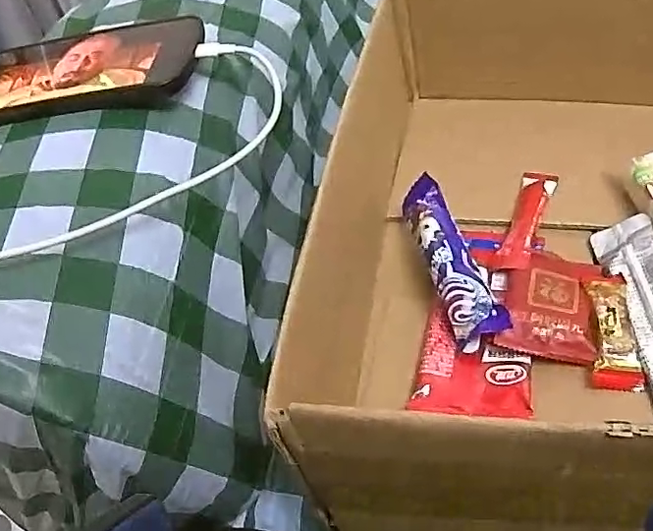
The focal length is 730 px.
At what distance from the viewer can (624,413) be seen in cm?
35.4

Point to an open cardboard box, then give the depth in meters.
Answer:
(591, 476), 0.269 meters

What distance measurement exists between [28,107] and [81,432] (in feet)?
0.686

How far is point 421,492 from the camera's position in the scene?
0.303 metres

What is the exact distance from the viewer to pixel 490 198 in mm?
478

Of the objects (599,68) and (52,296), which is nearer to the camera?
(52,296)

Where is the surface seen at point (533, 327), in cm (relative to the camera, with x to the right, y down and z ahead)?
(11.1, 3.3, 37.9)

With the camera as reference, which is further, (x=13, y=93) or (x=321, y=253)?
(x=13, y=93)

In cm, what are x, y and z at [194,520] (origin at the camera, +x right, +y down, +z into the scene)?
(-7.2, 13.4, 36.8)

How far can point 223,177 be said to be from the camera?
41.5cm

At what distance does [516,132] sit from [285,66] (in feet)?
0.571

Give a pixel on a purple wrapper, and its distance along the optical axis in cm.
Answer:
(449, 260), 40.3 cm

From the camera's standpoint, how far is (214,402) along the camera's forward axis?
37.5 centimetres

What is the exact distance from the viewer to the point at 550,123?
0.518 m

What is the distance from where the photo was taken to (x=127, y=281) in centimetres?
34.7

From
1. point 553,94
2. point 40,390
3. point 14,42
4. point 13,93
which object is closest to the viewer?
point 40,390

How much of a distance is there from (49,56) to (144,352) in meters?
0.230

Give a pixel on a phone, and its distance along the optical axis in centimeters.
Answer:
(81, 73), 42.1 centimeters

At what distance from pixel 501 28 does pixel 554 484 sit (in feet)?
1.127

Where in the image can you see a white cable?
[90, 230]

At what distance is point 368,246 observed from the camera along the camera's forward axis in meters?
0.435
